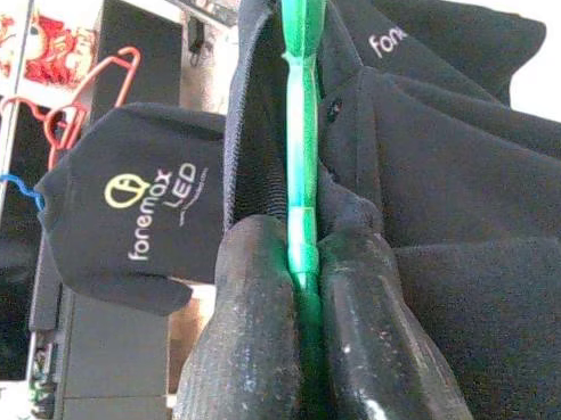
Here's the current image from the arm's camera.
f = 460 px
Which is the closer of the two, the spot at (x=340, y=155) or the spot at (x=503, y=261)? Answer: The spot at (x=503, y=261) is in front.
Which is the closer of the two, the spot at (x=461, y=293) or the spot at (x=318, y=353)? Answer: The spot at (x=318, y=353) is in front.
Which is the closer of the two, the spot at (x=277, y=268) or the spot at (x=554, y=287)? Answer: The spot at (x=277, y=268) is in front.
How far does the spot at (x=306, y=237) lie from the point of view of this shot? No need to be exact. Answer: Somewhere near 80 millimetres.
